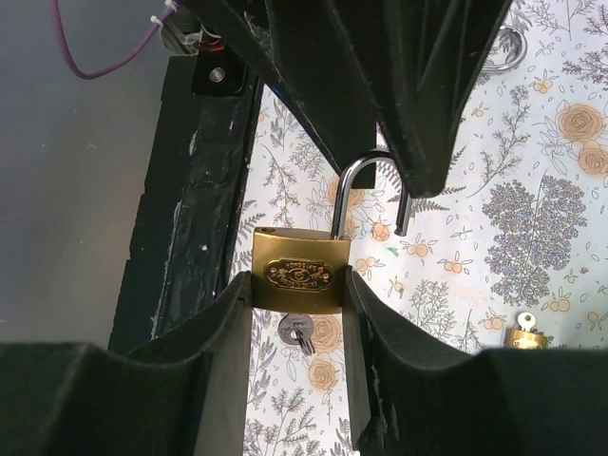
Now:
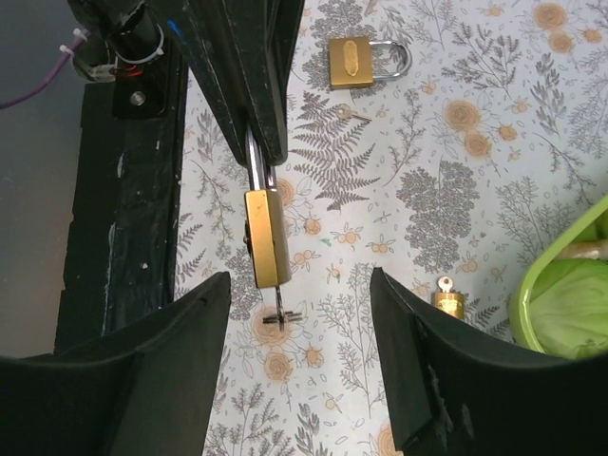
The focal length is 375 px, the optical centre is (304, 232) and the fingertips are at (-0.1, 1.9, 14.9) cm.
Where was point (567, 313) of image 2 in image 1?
out of view
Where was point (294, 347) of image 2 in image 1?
[342, 358]
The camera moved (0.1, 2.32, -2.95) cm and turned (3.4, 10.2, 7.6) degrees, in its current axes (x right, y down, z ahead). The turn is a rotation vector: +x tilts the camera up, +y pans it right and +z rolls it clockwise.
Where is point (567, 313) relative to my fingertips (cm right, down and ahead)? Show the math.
Match in image 1: out of view, so can't triangulate
Depth ≈ 29.9 cm
Right of the camera ≈ 21.3 cm
Down from the camera ≈ 6.6 cm
Offset = (right, down, depth) - fingertips = (21.3, 6.6, 29.9) - (-0.1, 1.9, 14.9) = (21.4, 4.7, 15.0) cm
Between the fingers? no
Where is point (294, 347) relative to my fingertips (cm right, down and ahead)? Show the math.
Match in image 1: (342, 358)
Lens distortion: small
With the camera's turn undone = (342, 358) rotated by (-3.4, -10.2, -7.6) degrees = (293, 381)
Parallax in y = 381 - 347 = 34 px
Pixels from centre = 381 - 232 = 149 px
Depth = (focal length * move down - pixels from centre * move ahead) / parallax = (375 * 2.32 - 149 * (-2.95)) / 34 = (870 - (-439.55)) / 34 = 1309.55 / 34 = 38.5 cm
Right of the camera = (x - centre x) * depth / focal length = (294 - 304) * 38.5 / 375 = -1.0 cm
Down from the camera = (y - centre y) * depth / focal length = (347 - 232) * 38.5 / 375 = 11.8 cm
Offset = (right, down, depth) - fingertips = (-1.0, 11.8, 38.5) - (-0.1, 1.9, 14.9) = (-0.9, 9.9, 23.6) cm
Between the fingers? no
